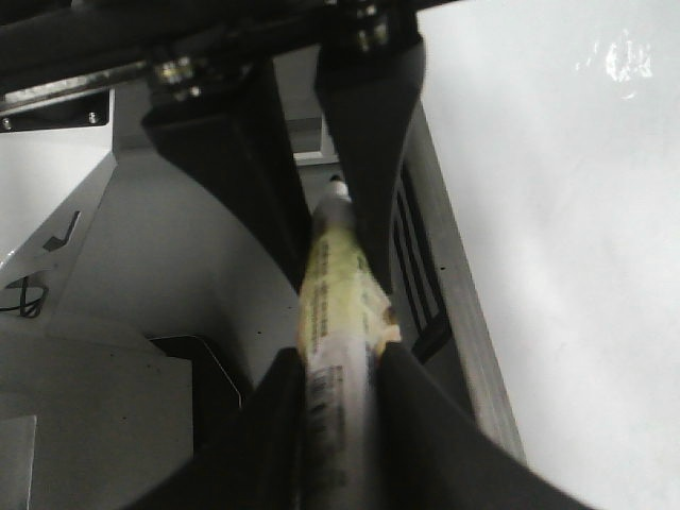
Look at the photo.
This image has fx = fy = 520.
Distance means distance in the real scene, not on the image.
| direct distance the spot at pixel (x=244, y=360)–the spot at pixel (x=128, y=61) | 1.04m |
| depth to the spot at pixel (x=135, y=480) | 0.65m |
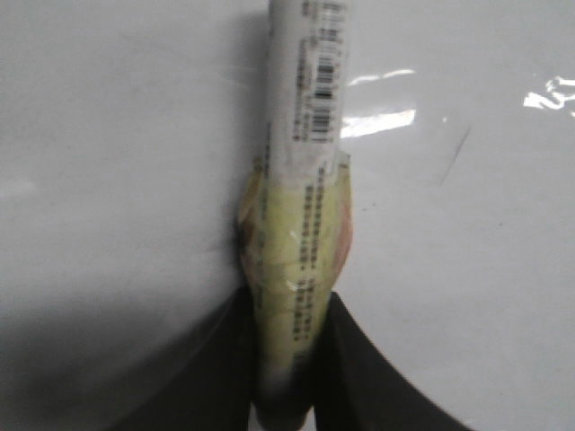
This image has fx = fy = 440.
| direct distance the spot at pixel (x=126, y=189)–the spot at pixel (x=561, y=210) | 0.12m |
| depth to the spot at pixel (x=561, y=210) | 0.13m |
